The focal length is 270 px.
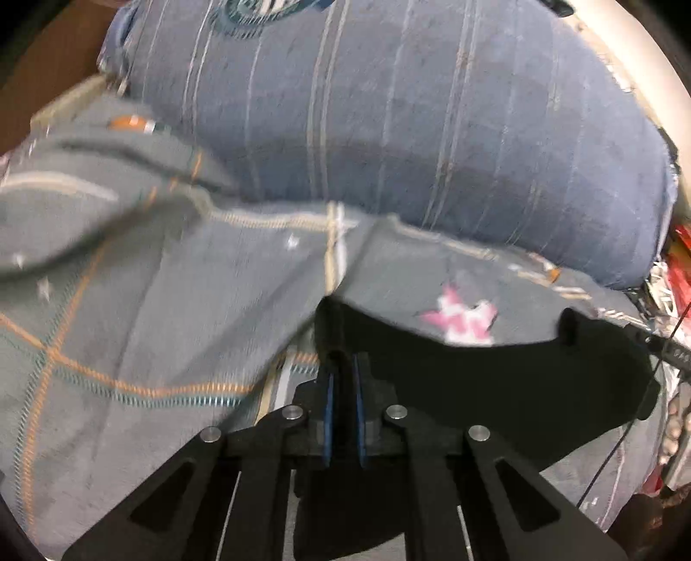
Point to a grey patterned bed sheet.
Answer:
[130, 324]

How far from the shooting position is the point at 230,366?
0.171 meters

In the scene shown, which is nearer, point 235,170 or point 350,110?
point 350,110

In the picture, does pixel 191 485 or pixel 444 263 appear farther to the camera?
pixel 444 263

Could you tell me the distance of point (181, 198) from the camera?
0.224 metres

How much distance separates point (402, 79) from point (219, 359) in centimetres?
34.4

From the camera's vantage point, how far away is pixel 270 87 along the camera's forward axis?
0.765 feet

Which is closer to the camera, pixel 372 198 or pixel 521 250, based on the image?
pixel 372 198

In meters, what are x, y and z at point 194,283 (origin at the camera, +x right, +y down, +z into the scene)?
(-0.141, -0.005, 0.221)

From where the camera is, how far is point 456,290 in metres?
0.280

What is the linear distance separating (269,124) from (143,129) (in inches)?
6.29

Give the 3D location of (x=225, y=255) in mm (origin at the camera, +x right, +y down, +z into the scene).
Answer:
(-124, -35, 255)

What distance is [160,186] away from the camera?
0.209m

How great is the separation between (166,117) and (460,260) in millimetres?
438

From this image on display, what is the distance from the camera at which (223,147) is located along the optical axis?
0.892 ft

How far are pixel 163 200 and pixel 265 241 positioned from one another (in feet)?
0.411

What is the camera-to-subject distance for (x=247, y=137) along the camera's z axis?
0.878 ft

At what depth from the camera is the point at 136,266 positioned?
18.4cm
